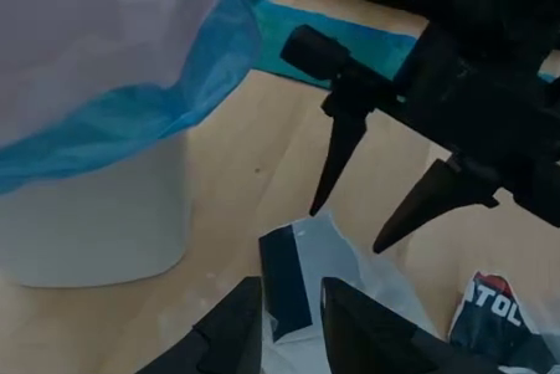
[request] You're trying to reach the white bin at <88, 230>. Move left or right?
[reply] Left
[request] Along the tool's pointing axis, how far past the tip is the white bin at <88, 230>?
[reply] 12.0 cm
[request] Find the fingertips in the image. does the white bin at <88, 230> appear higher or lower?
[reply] Higher
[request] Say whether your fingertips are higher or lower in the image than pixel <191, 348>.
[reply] Higher
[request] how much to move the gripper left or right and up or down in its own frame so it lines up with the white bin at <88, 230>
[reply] Left: 10.8 cm, down: 2.5 cm
